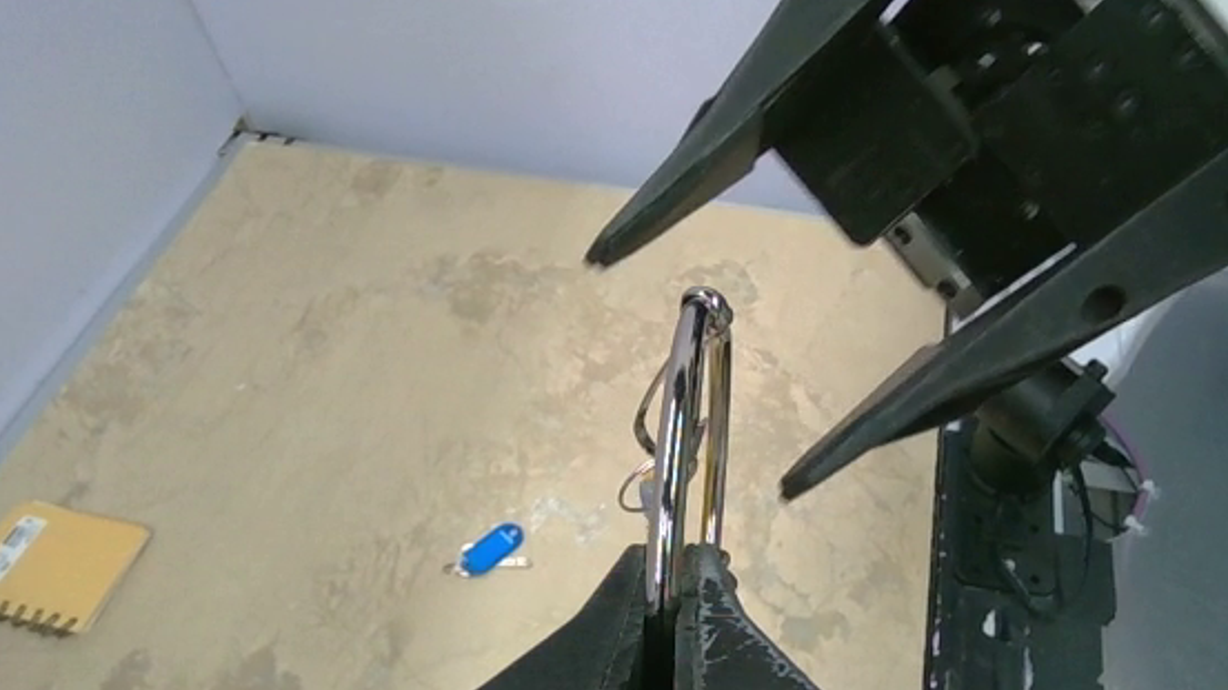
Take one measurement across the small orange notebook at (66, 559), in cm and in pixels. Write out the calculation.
Actual span ≈ 8.7 cm
Edges: (50, 631), (78, 513)
Span in the image = √((78 − 50)² + (631 − 513)²) = 121 px
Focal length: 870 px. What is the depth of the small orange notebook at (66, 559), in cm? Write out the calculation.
Depth = focal length × actual span ÷ span in the image = 870 × 8.7 ÷ 121 = 62.6 cm
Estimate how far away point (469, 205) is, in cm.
81.9
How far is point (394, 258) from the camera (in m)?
0.780
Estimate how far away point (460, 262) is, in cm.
77.8
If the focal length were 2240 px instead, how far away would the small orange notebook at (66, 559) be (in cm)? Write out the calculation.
Depth = focal length × actual span ÷ span in the image = 2240 × 8.7 ÷ 121 = 161.1 cm
